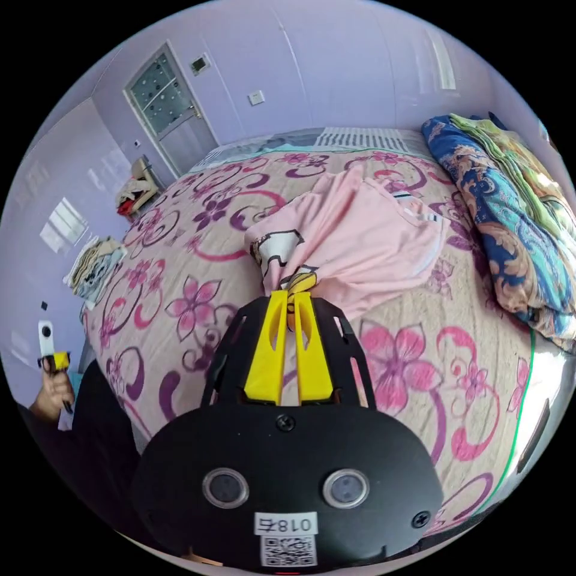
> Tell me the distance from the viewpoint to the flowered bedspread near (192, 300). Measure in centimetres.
Close to 31.9 cm.
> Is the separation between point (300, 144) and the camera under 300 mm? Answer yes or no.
no
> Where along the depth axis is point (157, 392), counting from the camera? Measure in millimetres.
It's roughly 231 mm from the lens.
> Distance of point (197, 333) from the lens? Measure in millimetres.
About 279 mm from the camera.
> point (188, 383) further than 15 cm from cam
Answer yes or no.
yes
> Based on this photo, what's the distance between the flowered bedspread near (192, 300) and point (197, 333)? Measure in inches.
3.1 in
